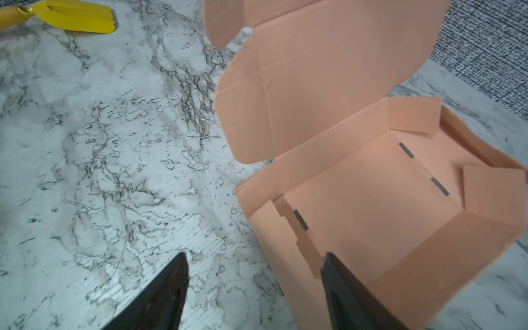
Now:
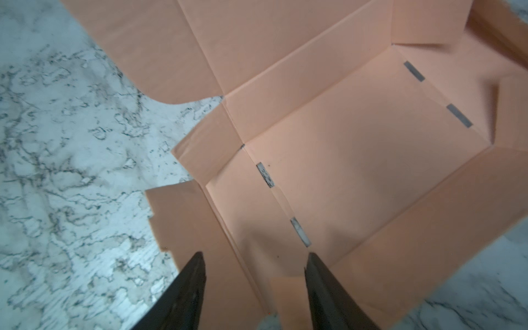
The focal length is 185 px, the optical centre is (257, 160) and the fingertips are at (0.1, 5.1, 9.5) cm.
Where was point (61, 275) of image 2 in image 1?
[132, 277]
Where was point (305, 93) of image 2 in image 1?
[329, 160]
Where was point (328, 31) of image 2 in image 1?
[349, 119]
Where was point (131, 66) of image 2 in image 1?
[231, 135]
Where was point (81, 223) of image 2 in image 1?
[151, 236]
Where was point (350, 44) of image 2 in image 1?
[361, 126]
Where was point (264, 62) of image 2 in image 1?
[304, 137]
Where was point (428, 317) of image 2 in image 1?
out of view
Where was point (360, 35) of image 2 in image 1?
[368, 121]
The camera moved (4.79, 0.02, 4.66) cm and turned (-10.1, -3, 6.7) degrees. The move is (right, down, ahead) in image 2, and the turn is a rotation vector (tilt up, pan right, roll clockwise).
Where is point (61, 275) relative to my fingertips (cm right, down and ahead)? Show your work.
Same point in image 1: (132, 277)
Lens distortion: small
With the camera's turn undone = (132, 277) rotated by (10.1, 3, -6.7) degrees = (167, 244)
Shift in x = 167 - 61 = 106 px
Pixels from centre = 167 - 257 = -90 px
Depth = (focal length * move right - pixels from centre * move ahead) / shift = (185 * 4.79 - (-90) * 4.66) / 106 = (886.15 - (-419.4)) / 106 = 1305.55 / 106 = 12.3 cm
Right of the camera ≈ -13.1 cm
Down from the camera ≈ 7.2 cm
From the fingertips = (right, down, depth) - fingertips = (-13.1, 7.2, 12.3) - (0.1, 5.1, 9.5) = (-13.2, 2.1, 2.8) cm
Is that point where the fingertips would close? no
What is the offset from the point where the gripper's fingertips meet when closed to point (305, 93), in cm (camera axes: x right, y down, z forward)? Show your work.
Same point in image 1: (329, 160)
Lens distortion: small
With the camera's turn undone = (329, 160) rotated by (10.1, 3, -6.7) degrees = (340, 117)
Shift in x = 340 - 305 = 35 px
Pixels from centre = 340 - 257 = 83 px
Depth = (focal length * move right - pixels from centre * move ahead) / shift = (185 * 4.79 - 83 * 4.66) / 35 = (886.15 - 386.78) / 35 = 499.37 / 35 = 14.3 cm
Right of the camera ≈ 3.7 cm
Down from the camera ≈ -4.8 cm
From the fingertips = (right, down, depth) - fingertips = (3.7, -4.8, 14.3) - (0.1, 5.1, 9.5) = (3.6, -9.9, 4.8) cm
Is that point where the fingertips would close? no
